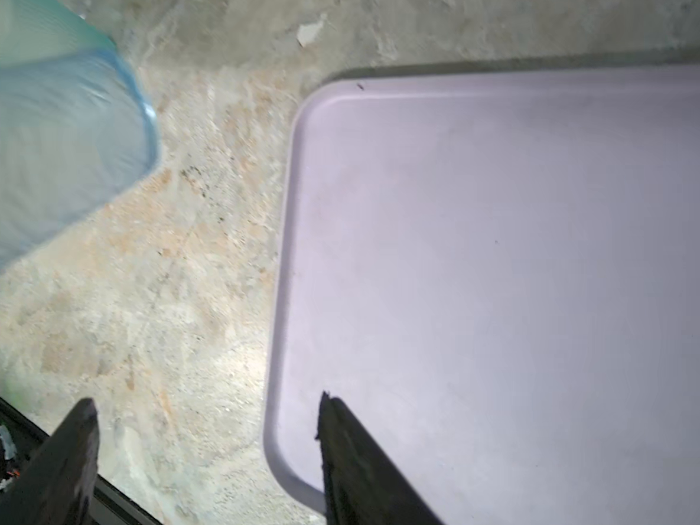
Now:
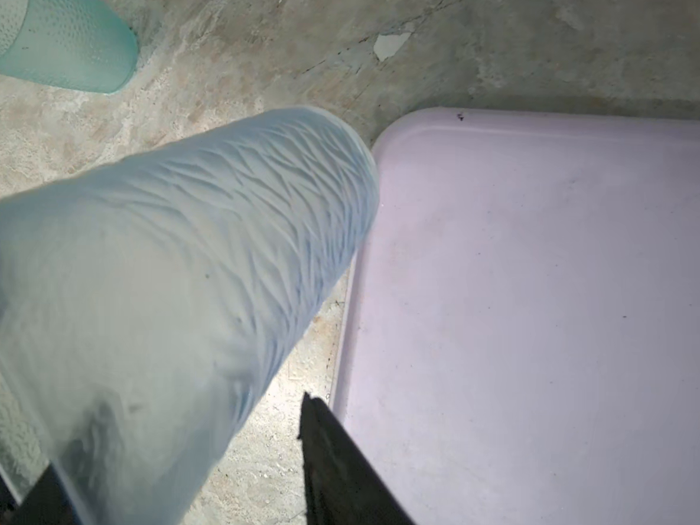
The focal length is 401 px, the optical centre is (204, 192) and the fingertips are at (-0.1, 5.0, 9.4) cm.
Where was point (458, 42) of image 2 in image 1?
[361, 25]
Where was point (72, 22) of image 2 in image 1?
[53, 35]
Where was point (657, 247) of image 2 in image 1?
[518, 180]
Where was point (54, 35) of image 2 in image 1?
[37, 47]
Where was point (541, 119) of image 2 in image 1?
[422, 82]
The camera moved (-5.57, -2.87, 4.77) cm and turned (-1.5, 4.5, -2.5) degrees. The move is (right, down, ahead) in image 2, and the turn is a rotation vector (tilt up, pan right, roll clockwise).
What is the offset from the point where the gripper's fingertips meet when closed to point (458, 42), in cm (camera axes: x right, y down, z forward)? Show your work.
Match in image 1: (361, 25)
Lens distortion: small
Without the rotation = (361, 25) rotated by (1.5, -4.5, 2.5) degrees = (334, 24)
Parallax in x = 334 - 458 = -124 px
Pixels from centre = 334 - 204 = 130 px
Depth = (focal length * move right - pixels from centre * move ahead) / parallax = (401 * (-5.57) - 130 * 4.77) / (-124) = (-2233.57 - 620.1) / (-124) = -2853.67 / (-124) = 23.0 cm
Right of the camera ~ 14.5 cm
Down from the camera ~ -8.1 cm
From the fingertips = (right, down, depth) - fingertips = (14.5, -8.1, 23.0) - (-0.1, 5.0, 9.4) = (14.6, -13.1, 13.6) cm
Between the fingers? no
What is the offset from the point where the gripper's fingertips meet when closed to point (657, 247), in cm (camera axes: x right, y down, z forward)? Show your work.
Match in image 1: (518, 180)
Lens distortion: small
Without the rotation = (518, 180) rotated by (1.5, -4.5, 2.5) degrees = (471, 183)
Parallax in x = 471 - 657 = -186 px
Pixels from centre = 471 - 204 = 267 px
Depth = (focal length * move right - pixels from centre * move ahead) / parallax = (401 * (-5.57) - 267 * 4.77) / (-186) = (-2233.57 - 1273.59) / (-186) = -3507.16 / (-186) = 18.9 cm
Right of the camera ~ 21.5 cm
Down from the camera ~ 2.4 cm
From the fingertips = (right, down, depth) - fingertips = (21.5, 2.4, 18.9) - (-0.1, 5.0, 9.4) = (21.6, -2.6, 9.5) cm
Between the fingers? no
